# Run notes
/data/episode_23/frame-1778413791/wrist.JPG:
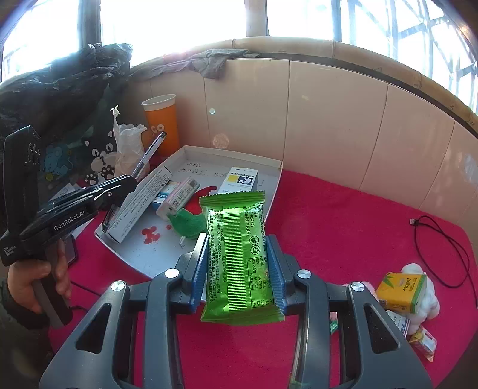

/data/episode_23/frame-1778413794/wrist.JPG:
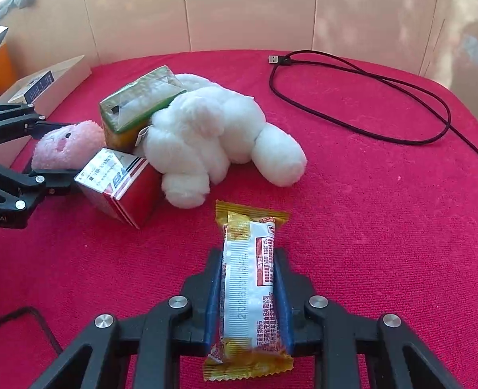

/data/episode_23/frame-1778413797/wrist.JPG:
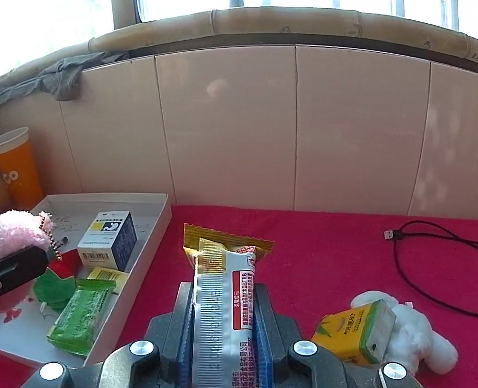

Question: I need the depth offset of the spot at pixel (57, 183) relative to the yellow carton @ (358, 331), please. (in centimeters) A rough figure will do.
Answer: 33 cm.

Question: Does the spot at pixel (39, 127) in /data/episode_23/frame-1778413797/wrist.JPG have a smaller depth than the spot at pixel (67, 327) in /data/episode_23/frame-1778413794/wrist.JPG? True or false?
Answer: False.

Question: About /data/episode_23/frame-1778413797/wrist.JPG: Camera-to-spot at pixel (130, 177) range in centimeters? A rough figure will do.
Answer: 49 cm.

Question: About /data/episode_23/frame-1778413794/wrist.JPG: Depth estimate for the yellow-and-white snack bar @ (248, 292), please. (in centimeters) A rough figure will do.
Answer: 9 cm.

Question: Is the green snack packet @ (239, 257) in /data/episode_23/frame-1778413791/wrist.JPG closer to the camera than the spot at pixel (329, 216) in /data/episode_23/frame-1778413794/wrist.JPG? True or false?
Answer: True.

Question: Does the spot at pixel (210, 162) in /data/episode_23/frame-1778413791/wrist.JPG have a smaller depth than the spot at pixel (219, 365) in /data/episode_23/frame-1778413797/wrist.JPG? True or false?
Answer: False.

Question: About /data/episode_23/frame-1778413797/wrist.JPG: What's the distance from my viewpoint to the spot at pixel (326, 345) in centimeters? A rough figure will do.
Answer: 22 cm.

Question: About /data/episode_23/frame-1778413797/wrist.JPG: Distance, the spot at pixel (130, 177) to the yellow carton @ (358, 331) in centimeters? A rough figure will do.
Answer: 43 cm.

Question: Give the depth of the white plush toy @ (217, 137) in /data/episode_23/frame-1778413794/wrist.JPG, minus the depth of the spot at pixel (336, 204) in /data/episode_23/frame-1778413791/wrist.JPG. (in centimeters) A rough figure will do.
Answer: -20 cm.

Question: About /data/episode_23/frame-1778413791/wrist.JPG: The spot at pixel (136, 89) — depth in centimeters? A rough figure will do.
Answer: 46 cm.

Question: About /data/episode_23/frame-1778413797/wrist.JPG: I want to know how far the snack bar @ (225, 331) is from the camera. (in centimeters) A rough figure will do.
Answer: 9 cm.

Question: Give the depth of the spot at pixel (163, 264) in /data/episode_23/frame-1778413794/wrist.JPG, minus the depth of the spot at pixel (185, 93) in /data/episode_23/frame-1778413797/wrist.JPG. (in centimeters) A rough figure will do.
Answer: -28 cm.

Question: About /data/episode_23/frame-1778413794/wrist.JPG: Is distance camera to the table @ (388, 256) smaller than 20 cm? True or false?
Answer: True.

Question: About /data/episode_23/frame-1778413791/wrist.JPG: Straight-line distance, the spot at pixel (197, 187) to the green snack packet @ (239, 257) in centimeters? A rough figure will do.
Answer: 22 cm.

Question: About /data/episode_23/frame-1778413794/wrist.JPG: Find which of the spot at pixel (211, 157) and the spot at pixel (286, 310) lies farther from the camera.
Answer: The spot at pixel (211, 157).

